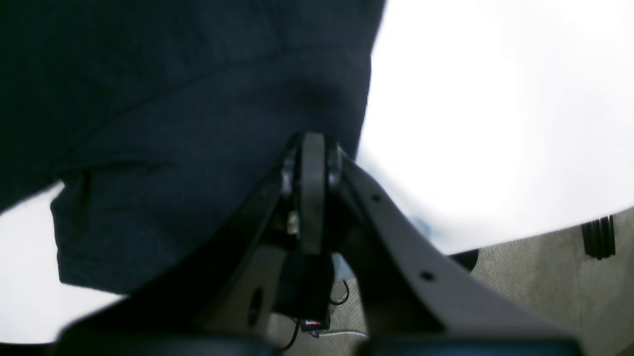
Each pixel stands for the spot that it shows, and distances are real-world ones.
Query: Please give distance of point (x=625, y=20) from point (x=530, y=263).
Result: 90.1 cm.
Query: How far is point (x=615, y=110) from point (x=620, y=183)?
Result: 3.8 cm.
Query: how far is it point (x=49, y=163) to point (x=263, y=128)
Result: 13.6 cm.
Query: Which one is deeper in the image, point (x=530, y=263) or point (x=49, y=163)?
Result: Point (x=530, y=263).
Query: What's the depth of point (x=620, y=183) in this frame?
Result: 14.1 cm.
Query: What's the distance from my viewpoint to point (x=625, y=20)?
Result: 12.9 cm.
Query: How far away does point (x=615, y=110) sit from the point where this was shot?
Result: 13.5 cm.
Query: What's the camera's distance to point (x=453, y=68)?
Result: 14.1 cm.
